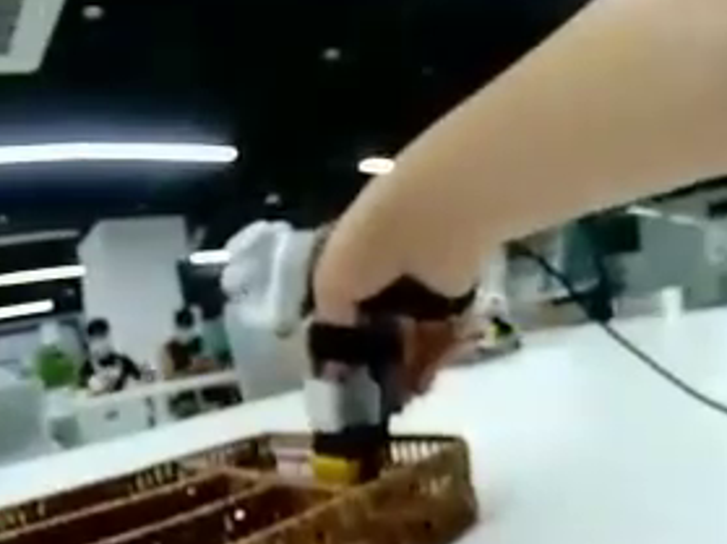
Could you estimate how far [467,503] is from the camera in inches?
11.95

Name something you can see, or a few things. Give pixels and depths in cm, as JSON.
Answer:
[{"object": "white table", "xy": [657, 469], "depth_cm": 31.9}]

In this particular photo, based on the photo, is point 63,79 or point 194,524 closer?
point 194,524

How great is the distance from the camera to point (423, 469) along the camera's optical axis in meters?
0.287

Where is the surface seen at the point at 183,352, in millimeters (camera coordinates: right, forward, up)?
(-1076, 3159, -461)

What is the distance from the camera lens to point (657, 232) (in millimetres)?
3511

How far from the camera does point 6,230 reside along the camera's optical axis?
3497 millimetres

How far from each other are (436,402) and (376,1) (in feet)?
8.033

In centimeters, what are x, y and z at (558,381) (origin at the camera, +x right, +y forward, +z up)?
(29.0, 77.0, -15.6)

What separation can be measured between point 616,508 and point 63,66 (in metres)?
2.823

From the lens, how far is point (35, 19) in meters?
1.747

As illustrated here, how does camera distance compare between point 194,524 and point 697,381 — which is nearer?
point 194,524

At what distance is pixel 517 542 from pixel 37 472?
0.802 metres

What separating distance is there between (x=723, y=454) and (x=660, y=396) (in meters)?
0.227

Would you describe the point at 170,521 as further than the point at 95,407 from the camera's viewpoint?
No

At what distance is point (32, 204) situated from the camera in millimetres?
3599

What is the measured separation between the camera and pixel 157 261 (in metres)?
3.936

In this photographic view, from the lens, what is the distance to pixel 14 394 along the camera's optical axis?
1825 mm
